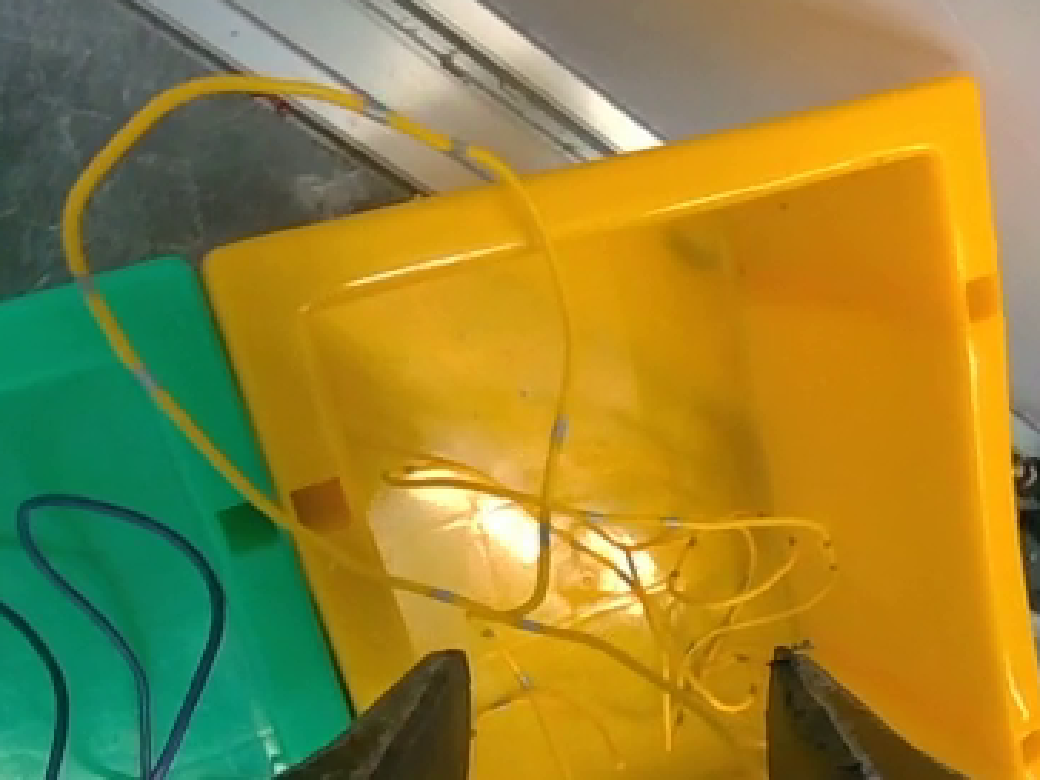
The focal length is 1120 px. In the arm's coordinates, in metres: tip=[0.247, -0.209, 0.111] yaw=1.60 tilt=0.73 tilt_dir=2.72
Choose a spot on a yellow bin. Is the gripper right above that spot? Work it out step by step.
Yellow bin: pixel (781, 281)
Spot straight below the gripper: (449, 535)
Error right in the image ~ 0.066 m
Error up in the image ~ 0.051 m
Image right, in the arm's axes = (cos(yaw), sin(yaw)) = (cos(1.60), sin(1.60)) = (-0.029, 1.000)
Image up, in the arm's axes = (-sin(yaw), cos(yaw)) = (-1.000, -0.029)
Move = error right * image right + error up * image up = 0.066 * (-0.029, 1.000) + 0.051 * (-1.000, -0.029) = (-0.053, 0.065) m
Goal = tip + move = (0.247, -0.209) + (-0.053, 0.065) = (0.194, -0.144) m
Length of the move = sqrt((-0.053)**2 + 0.065**2) = 0.084 m
Lined up (within 0.02 m)? 0.084 >= 0.02, so no
